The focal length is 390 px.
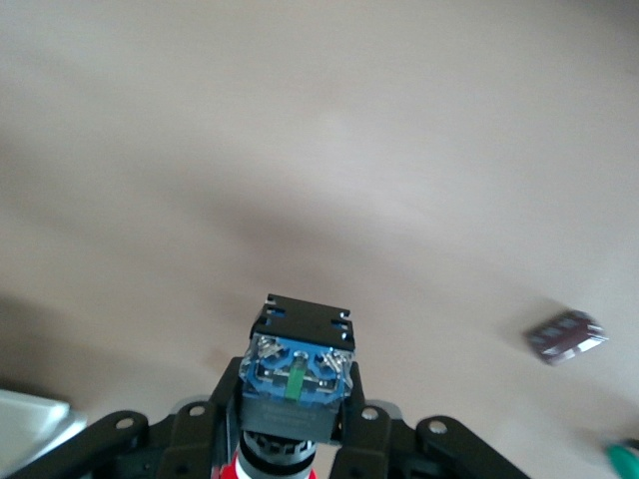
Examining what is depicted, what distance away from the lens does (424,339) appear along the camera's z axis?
362 mm

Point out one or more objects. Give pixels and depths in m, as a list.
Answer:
- blue relay [298, 383]: 0.129 m

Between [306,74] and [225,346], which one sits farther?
[225,346]

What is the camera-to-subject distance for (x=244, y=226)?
0.35m

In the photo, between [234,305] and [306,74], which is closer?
[306,74]

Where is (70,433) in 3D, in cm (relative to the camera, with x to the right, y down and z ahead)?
(-24.6, 18.8, 37.4)

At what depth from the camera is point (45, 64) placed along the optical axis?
1.097 feet

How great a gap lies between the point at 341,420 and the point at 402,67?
296 millimetres

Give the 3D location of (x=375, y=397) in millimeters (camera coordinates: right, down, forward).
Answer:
(52, 151, 372)

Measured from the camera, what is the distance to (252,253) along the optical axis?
1.162 feet

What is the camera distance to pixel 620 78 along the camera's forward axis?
32.4 centimetres

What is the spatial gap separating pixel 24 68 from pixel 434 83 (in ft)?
1.17

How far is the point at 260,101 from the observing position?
1.097 feet

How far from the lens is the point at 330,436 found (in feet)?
0.43

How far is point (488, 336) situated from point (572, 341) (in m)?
0.07

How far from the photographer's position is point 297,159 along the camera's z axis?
1.118ft

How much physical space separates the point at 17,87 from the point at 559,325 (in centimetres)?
52.4

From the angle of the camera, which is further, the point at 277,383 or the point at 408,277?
the point at 408,277
